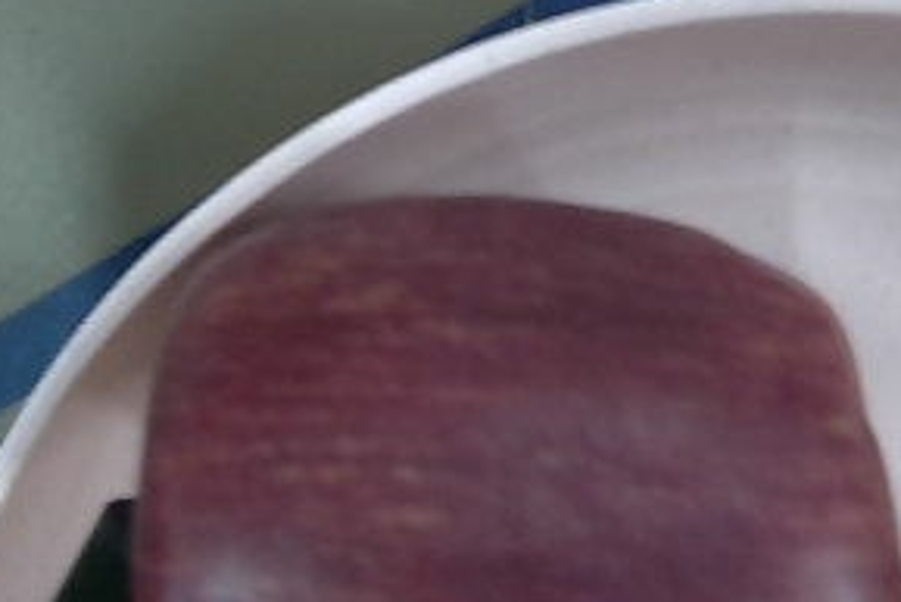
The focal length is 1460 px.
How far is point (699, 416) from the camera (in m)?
0.12
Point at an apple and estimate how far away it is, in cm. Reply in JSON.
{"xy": [519, 566], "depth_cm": 10.8}
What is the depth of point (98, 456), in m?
0.16
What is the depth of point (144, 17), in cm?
16.9
